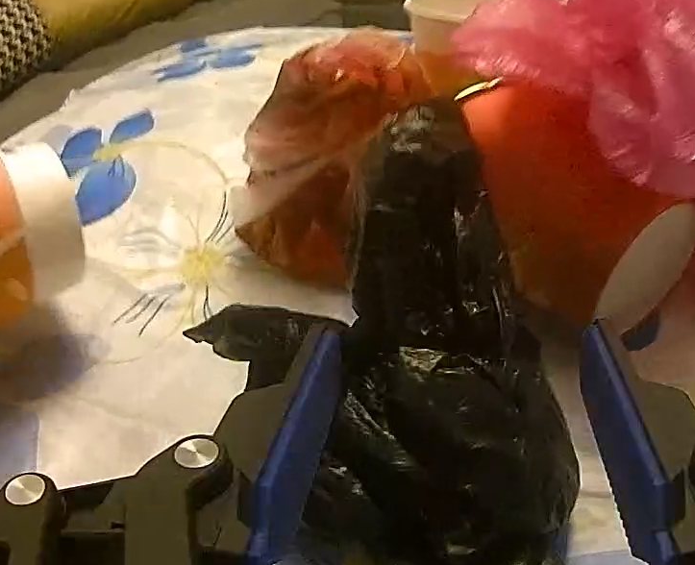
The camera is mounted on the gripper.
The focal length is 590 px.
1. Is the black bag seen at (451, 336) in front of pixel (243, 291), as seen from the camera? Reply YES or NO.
YES.
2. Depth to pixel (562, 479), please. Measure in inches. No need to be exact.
~4 inches.
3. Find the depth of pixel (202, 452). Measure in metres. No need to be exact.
~0.08 metres.
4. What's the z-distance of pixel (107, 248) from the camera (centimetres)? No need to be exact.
~24 centimetres.
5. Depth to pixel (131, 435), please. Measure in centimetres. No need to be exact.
~17 centimetres.
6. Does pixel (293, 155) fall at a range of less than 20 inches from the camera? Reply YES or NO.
YES.
